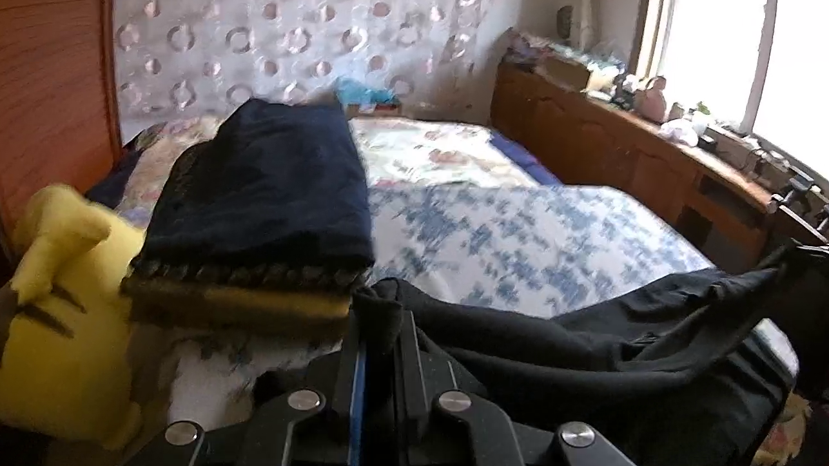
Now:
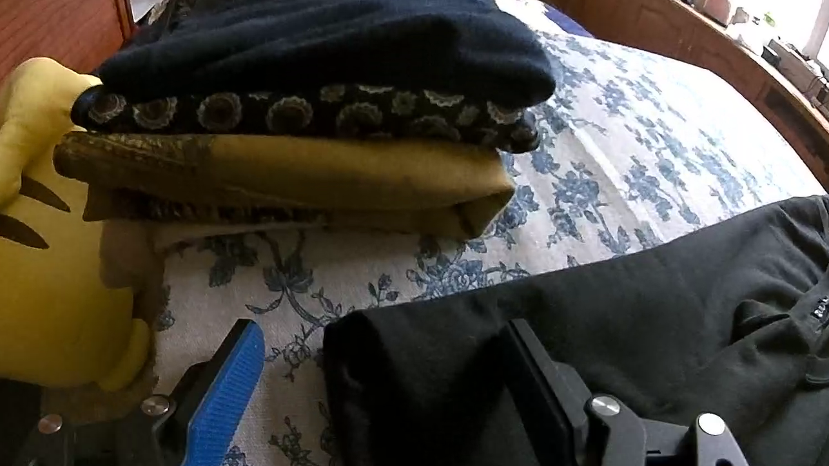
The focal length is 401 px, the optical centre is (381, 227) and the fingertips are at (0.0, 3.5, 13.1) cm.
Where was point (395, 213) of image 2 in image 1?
[296, 326]
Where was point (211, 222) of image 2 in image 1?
[200, 328]
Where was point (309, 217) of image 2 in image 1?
[251, 328]
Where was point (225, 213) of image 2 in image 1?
[208, 324]
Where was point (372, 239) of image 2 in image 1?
[284, 340]
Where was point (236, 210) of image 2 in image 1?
[213, 323]
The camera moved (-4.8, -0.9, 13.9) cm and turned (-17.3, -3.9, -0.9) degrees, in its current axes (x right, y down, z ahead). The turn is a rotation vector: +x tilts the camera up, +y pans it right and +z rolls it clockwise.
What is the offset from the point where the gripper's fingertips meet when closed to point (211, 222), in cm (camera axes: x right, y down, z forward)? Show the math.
Same point in image 1: (200, 328)
Lens distortion: too large to triangulate
Estimated depth: about 13.9 cm
Right of the camera: about -6.3 cm
Down from the camera: about -0.2 cm
Offset = (right, down, depth) - fingertips = (-6.3, -0.2, 13.9) - (0.0, 3.5, 13.1) = (-6.3, -3.7, 0.8) cm
Is that point where the fingertips would close? no
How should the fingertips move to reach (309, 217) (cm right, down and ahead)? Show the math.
Same point in image 1: (251, 328)
Lens distortion: too large to triangulate
Estimated depth: about 14.6 cm
Right of the camera = (x - centre x) * depth / focal length = (309 - 381) * 14.6 / 401 = -2.6 cm
Down from the camera = (y - centre y) * depth / focal length = (217 - 227) * 14.6 / 401 = -0.4 cm
Offset = (right, down, depth) - fingertips = (-2.6, -0.4, 14.6) - (0.0, 3.5, 13.1) = (-2.6, -3.9, 1.5) cm
Is that point where the fingertips would close? no
